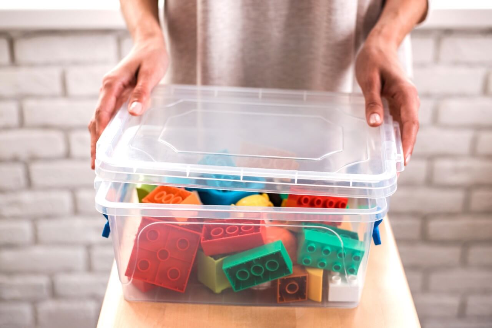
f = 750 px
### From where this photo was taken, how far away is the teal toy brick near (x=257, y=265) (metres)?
about 0.701 metres

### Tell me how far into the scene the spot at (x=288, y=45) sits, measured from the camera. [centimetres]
about 93.5 centimetres

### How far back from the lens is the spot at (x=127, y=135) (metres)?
about 0.766 metres

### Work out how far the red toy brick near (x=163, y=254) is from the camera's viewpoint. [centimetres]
about 70.9 centimetres

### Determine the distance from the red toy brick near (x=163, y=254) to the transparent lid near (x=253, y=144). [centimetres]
about 14.8 centimetres

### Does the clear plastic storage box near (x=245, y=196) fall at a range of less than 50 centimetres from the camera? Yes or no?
no

